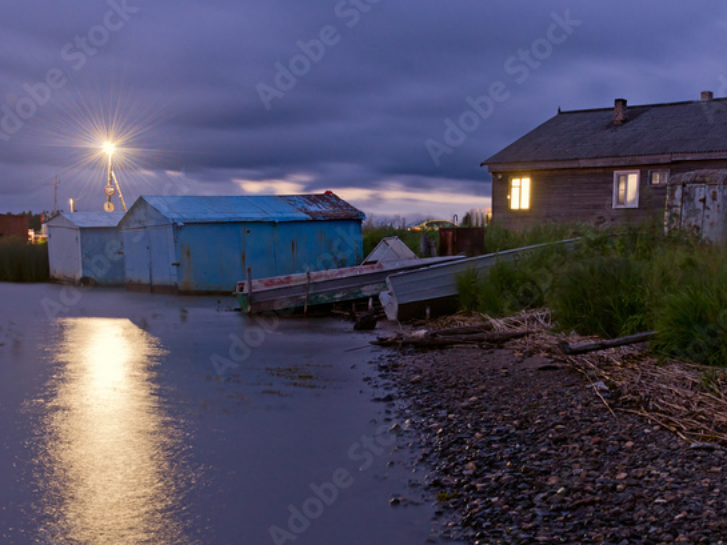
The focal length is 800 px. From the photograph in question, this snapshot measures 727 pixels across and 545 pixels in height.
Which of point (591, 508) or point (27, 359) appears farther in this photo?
point (27, 359)

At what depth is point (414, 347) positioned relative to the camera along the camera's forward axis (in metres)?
13.6

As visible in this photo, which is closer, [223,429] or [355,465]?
[355,465]

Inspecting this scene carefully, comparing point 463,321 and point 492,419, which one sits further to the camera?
point 463,321

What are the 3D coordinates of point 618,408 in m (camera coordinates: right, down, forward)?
(2.40, 1.28, 7.39)

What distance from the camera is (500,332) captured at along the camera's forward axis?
1218 cm

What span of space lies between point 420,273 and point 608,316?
6.15 meters

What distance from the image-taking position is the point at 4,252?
41338 mm

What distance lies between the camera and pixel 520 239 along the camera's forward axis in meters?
20.7

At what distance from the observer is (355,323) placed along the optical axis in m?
17.2

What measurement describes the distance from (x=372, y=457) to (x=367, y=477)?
61 centimetres

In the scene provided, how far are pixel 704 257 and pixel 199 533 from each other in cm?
719

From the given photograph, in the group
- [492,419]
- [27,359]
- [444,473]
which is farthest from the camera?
[27,359]

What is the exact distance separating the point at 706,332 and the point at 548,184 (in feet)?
64.9

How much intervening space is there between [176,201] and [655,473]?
78.6 ft

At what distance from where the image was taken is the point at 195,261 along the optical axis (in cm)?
2694

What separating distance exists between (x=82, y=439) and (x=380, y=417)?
3.39m

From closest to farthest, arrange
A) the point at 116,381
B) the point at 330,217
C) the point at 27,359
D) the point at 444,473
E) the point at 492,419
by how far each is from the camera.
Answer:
the point at 444,473 → the point at 492,419 → the point at 116,381 → the point at 27,359 → the point at 330,217

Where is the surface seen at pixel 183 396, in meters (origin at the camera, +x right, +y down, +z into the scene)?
(-2.54, 1.77, 11.48)

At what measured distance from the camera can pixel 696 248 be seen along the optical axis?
10908mm

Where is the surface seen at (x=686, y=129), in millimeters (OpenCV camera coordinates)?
(10285, -4521, 25441)

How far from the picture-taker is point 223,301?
2508 cm

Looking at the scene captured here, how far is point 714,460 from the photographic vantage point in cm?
558
